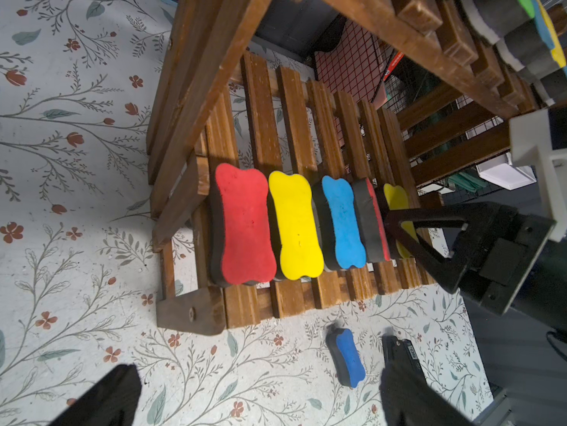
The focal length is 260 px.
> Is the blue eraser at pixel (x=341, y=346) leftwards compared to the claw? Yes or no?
no
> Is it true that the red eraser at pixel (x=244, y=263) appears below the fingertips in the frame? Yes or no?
no
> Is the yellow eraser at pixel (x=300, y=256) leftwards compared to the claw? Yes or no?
no
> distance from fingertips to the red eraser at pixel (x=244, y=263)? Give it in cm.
6.3
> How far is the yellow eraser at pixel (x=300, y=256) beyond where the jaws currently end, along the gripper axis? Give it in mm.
83
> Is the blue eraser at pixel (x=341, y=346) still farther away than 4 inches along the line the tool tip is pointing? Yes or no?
yes
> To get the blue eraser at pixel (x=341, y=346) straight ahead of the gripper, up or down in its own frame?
down
